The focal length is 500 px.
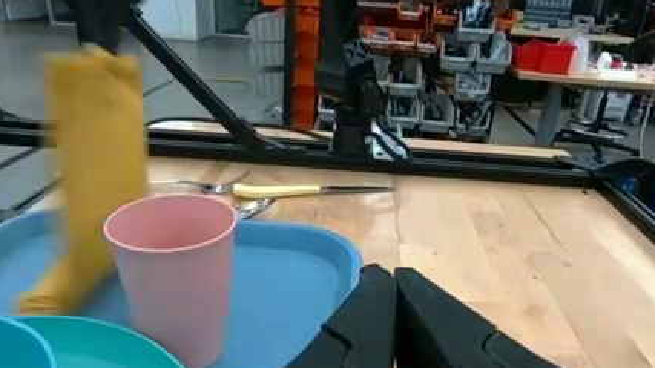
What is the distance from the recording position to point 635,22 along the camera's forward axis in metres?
3.50

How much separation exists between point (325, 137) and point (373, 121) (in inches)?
4.72

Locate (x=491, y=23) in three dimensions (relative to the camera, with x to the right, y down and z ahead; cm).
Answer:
(71.5, -69.5, 216.8)

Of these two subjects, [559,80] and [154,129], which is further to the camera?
[559,80]

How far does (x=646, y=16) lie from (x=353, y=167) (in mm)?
3518

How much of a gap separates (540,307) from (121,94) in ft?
1.33

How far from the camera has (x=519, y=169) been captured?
2.399ft

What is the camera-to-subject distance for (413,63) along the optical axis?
2382 mm

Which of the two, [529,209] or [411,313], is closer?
[411,313]

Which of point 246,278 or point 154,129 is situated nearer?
point 246,278

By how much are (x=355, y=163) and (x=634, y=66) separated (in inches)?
91.51

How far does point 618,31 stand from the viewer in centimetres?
354.1

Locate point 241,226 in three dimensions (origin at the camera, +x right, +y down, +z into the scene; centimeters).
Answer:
(-9.0, 4.5, 52.5)

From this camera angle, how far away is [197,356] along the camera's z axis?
35.0 cm

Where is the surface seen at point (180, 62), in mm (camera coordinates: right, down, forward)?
(-208, -172, 717)

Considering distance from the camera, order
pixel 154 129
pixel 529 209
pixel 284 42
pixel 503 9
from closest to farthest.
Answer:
pixel 529 209, pixel 154 129, pixel 503 9, pixel 284 42

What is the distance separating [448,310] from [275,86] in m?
2.98

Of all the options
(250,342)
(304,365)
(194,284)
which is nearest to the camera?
(304,365)

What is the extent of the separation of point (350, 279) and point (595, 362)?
21.0 cm

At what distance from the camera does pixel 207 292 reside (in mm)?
328

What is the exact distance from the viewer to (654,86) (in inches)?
83.65

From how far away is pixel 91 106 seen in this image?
372mm

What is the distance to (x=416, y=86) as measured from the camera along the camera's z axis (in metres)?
2.38
